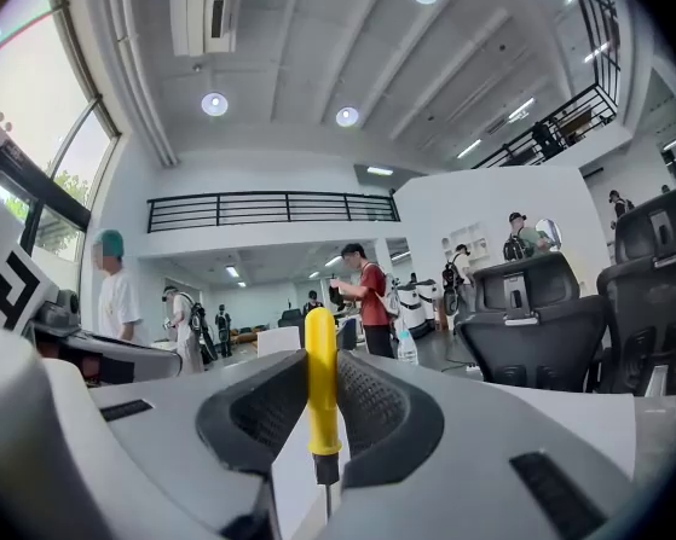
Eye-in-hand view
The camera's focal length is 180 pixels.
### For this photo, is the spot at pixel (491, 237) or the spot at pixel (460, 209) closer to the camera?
spot at pixel (491, 237)

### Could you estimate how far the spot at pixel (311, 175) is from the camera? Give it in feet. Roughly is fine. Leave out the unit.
14

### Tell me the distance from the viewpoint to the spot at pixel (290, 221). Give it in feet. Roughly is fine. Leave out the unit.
12

